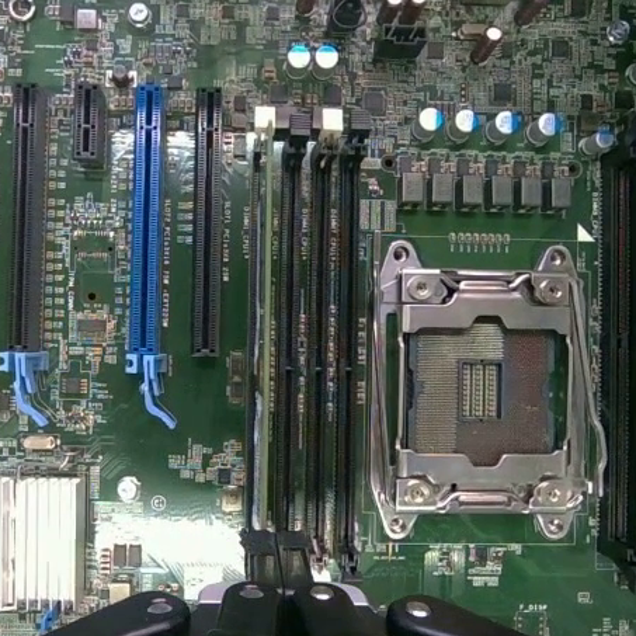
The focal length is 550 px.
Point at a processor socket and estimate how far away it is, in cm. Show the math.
Position in the image: (483, 413)
Opposite edges: (486, 513), (490, 271)
Apparent size = sqrt((490 - 486)**2 + (513 - 271)**2) = 242 px
Real size ~ 8.4 cm
Distance from the camera = focal length * real size / apparent size = 550 * 8.4 / 242 = 19.1 cm
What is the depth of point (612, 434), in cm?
19.2
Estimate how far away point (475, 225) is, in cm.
19.7
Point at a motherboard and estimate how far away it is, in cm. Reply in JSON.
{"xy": [174, 280], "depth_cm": 19.4}
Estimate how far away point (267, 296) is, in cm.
18.8
